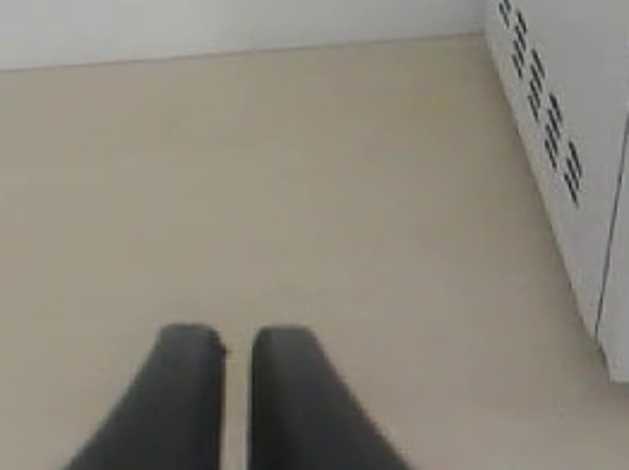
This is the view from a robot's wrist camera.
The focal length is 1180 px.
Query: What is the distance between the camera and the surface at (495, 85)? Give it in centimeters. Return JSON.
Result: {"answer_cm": 74.8}
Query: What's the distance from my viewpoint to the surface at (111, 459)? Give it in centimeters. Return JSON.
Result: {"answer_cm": 8.9}
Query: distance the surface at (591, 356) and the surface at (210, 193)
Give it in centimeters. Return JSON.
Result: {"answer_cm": 23.3}
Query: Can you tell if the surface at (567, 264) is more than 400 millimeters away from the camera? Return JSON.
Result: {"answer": true}
